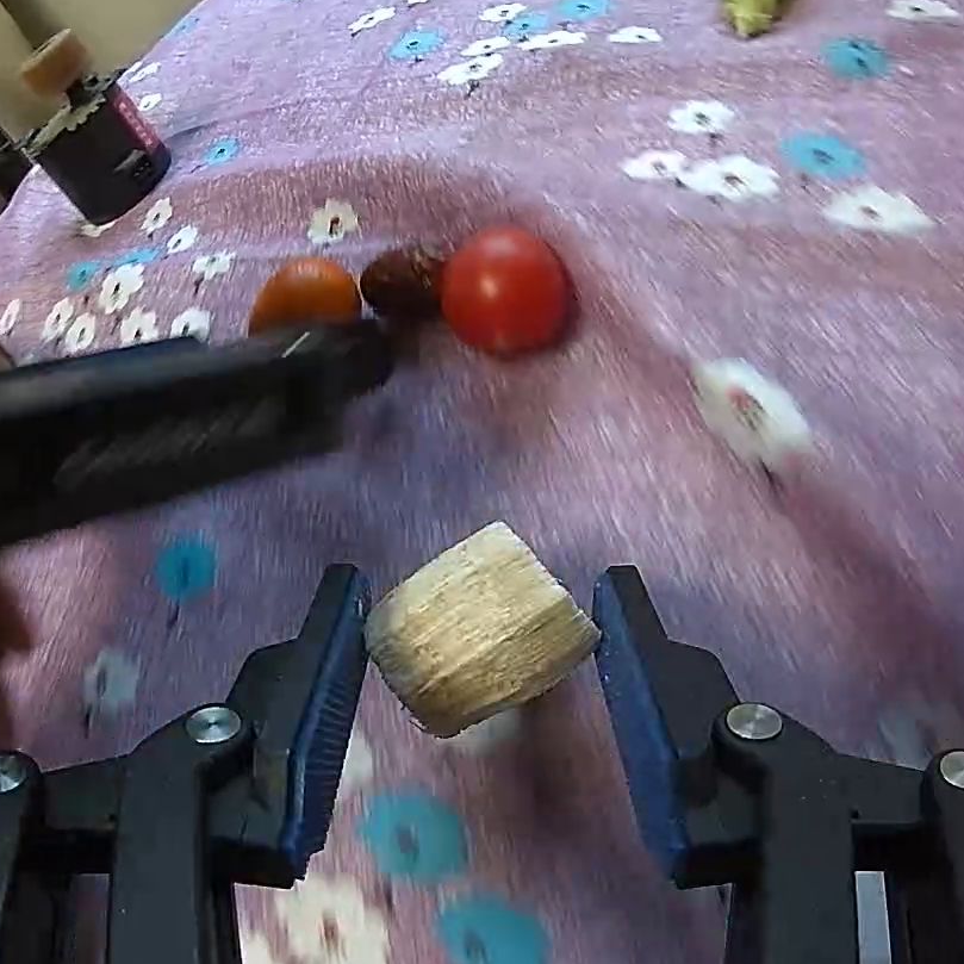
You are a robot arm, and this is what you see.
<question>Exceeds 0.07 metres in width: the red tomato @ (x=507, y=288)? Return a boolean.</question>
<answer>false</answer>
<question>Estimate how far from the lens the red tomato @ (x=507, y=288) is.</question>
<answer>Roughly 16.4 centimetres from the viewpoint.</answer>
